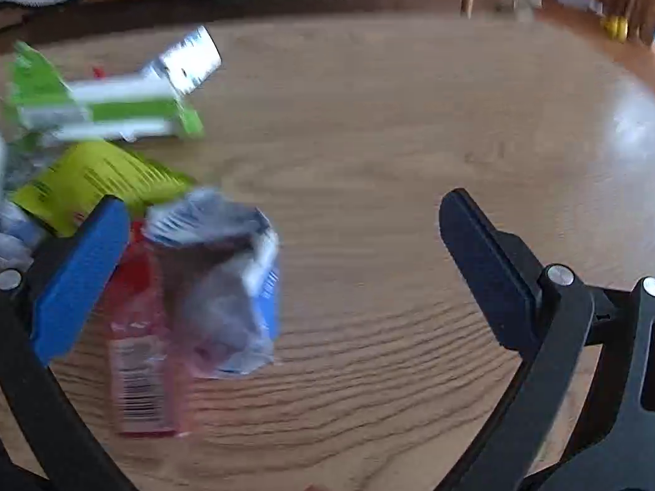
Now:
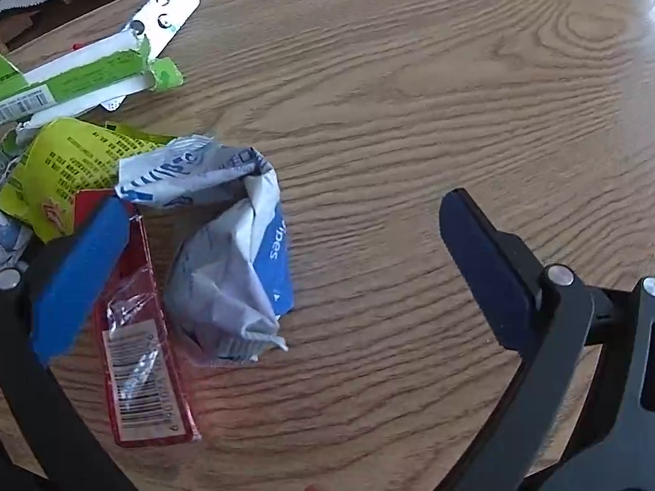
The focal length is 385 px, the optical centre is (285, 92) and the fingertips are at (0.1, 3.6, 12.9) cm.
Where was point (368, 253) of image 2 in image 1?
[347, 297]
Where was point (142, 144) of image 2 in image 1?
[167, 179]
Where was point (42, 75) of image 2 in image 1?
[89, 95]
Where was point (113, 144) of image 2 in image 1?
[144, 174]
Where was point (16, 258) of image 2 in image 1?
[29, 254]
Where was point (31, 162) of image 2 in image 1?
[65, 172]
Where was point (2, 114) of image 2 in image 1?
[37, 119]
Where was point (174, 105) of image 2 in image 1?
[189, 150]
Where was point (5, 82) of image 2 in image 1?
[52, 93]
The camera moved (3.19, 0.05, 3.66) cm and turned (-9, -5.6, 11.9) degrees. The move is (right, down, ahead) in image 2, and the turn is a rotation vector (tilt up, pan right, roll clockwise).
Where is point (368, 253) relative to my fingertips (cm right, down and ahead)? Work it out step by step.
In image 1: (347, 297)
Lens distortion: too large to triangulate
Estimated depth ~ 14.0 cm
Right of the camera ~ 3.3 cm
Down from the camera ~ 6.4 cm
From the fingertips = (right, down, depth) - fingertips = (3.3, 6.4, 14.0) - (0.1, 3.6, 12.9) = (3.2, 2.8, 1.1) cm
If I closed now, would that point be between the fingertips? no
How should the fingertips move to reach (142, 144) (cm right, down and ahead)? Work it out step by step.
In image 1: (167, 179)
Lens distortion: small
Without the rotation = (167, 179) rotated by (9, 5.6, -11.9) degrees = (223, 134)
Parallax in x = 223 - 142 = 81 px
Pixels from centre = 223 - 285 = -62 px
Depth = (focal length * move right - pixels from centre * move ahead) / parallax = (385 * 3.19 - (-62) * 3.66) / 81 = (1228.15 - (-226.92)) / 81 = 1455.07 / 81 = 18.0 cm
Right of the camera ~ -7.1 cm
Down from the camera ~ 2.6 cm
From the fingertips = (right, down, depth) - fingertips = (-7.1, 2.6, 18.0) - (0.1, 3.6, 12.9) = (-7.2, -1.0, 5.1) cm
If I closed now, would that point be between the fingertips? no
